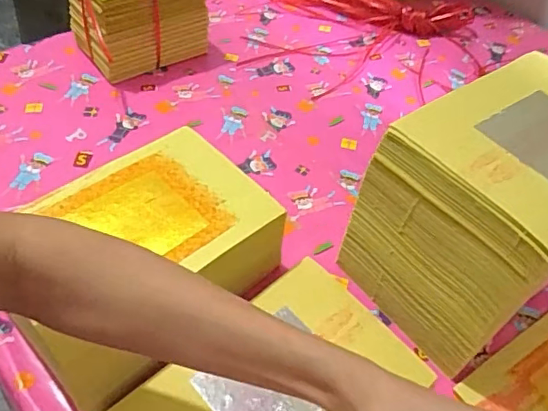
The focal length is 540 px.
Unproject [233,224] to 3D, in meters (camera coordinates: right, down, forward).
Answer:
(-0.036, 0.016, 0.484)

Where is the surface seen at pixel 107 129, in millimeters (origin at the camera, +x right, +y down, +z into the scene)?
(-212, -98, 680)

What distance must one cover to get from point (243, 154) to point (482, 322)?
0.350 metres

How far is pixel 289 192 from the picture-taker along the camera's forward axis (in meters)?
0.643

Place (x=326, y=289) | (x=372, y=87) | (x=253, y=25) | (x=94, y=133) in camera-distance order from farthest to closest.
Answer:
1. (x=253, y=25)
2. (x=372, y=87)
3. (x=94, y=133)
4. (x=326, y=289)

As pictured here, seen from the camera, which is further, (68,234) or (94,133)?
(94,133)

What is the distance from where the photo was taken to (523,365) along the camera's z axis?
523mm

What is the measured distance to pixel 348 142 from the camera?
0.711 meters

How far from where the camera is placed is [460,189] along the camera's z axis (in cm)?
40.6

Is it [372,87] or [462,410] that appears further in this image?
[372,87]

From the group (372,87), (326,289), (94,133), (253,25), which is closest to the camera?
(326,289)

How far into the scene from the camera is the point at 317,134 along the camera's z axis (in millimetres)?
714

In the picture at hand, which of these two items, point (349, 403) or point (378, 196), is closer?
point (349, 403)

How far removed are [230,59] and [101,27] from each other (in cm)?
19.7

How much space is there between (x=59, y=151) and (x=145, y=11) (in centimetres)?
21.2

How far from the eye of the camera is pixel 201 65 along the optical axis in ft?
2.607

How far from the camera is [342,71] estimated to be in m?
0.812

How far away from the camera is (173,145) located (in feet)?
1.790

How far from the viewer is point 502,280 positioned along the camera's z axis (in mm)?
411

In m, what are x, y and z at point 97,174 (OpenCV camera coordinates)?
(-0.168, -0.030, 0.514)

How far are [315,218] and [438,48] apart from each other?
43.5cm

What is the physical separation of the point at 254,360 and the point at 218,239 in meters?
0.168

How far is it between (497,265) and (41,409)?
15.11 inches
